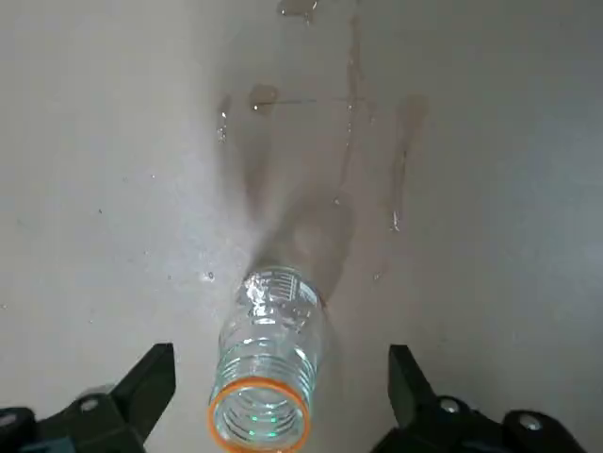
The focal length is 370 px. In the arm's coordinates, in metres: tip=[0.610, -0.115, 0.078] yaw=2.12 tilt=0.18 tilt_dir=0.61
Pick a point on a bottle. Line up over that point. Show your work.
Bottle: pixel (268, 377)
Going straight down, the gripper lands at: (290, 276)
Error right in the image ~ -0.006 m
Error up in the image ~ -0.007 m
Image right, in the arm's axes = (cos(yaw), sin(yaw)) = (cos(2.12), sin(2.12)) = (-0.522, 0.853)
Image up, in the arm's axes = (-sin(yaw), cos(yaw)) = (-0.853, -0.522)
Move = error right * image right + error up * image up = -0.006 * (-0.522, 0.853) + (-0.007) * (-0.853, -0.522) = (0.009, -0.001) m
New position = tip + move = (0.610, -0.115) + (0.009, -0.001) = (0.619, -0.116) m
Distance to move = sqrt(0.009**2 + (-0.001)**2) = 0.009 m
Lined up already (within 0.02 m)? 0.009 < 0.02, so yes
